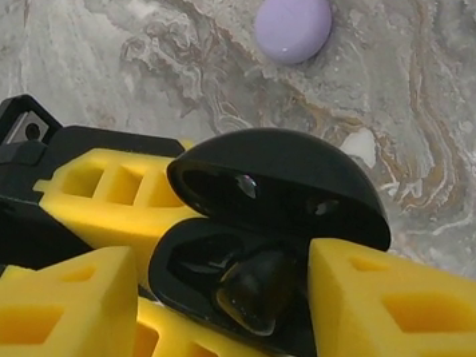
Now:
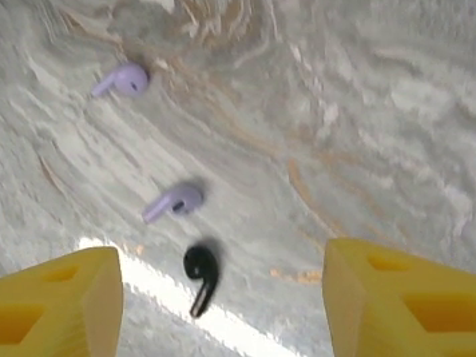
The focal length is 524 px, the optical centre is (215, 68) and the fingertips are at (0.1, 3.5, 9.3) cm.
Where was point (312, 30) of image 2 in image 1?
out of view
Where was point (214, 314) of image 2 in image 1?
out of view
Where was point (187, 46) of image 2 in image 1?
[386, 203]
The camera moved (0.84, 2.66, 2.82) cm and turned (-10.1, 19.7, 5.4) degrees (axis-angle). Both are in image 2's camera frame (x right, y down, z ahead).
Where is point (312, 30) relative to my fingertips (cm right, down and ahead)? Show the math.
Match in image 1: out of view, so can't triangulate
Depth ≈ 23.5 cm
Right of the camera = (x − centre x) × depth / focal length = (312 − 215) × 23.5 / 524 = 4.4 cm
Down from the camera = (y − centre y) × depth / focal length = (30 − 68) × 23.5 / 524 = -1.7 cm
From the fingertips = (right, down, depth) − fingertips = (4.4, -1.7, 23.5) − (0.1, 3.5, 9.3) = (4.3, -5.2, 14.2) cm
Between the fingers? no
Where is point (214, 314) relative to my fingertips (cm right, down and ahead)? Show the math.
Match in image 1: out of view, so can't triangulate
Depth ≈ 23.7 cm
Right of the camera = (x − centre x) × depth / focal length = (214 − 215) × 23.7 / 524 = 0.0 cm
Down from the camera = (y − centre y) × depth / focal length = (314 − 68) × 23.7 / 524 = 11.1 cm
From the fingertips = (right, down, depth) − fingertips = (0.0, 11.1, 23.7) − (0.1, 3.5, 9.3) = (-0.1, 7.6, 14.4) cm
Between the fingers? no
